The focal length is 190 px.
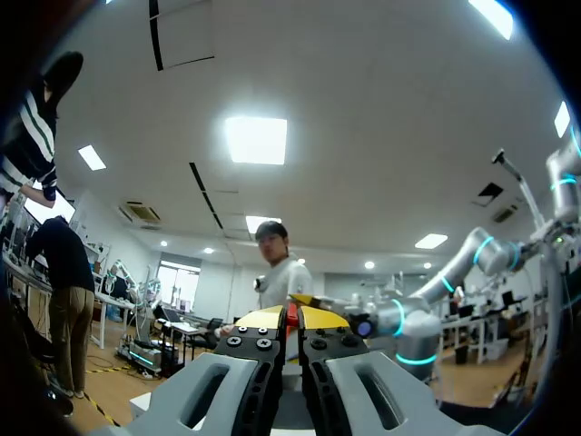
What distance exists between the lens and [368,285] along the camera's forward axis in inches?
94.66

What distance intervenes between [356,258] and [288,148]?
124.84 inches

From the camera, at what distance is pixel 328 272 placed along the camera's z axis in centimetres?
496.8

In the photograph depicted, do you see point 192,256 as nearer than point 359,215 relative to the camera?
No

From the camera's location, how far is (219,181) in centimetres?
235.2

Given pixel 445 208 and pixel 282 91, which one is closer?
pixel 282 91

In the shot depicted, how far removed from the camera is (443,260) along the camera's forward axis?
4.434 m

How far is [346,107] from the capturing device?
143.2 centimetres

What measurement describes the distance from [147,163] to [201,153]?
0.942m

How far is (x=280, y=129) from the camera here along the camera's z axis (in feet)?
5.329

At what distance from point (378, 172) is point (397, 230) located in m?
1.646

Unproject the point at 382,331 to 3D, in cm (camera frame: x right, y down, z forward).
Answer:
(21.2, 25.9, 37.8)

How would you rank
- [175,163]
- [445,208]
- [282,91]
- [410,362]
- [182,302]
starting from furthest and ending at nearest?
[182,302] → [445,208] → [175,163] → [282,91] → [410,362]

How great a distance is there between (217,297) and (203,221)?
2.323 metres

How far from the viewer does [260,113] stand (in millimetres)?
1525

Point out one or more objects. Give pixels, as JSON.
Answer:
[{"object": "red tape", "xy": [292, 320]}]

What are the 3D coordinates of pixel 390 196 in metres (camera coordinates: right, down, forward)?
(1.349, -0.393, 2.453)

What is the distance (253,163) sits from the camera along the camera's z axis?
200.1cm
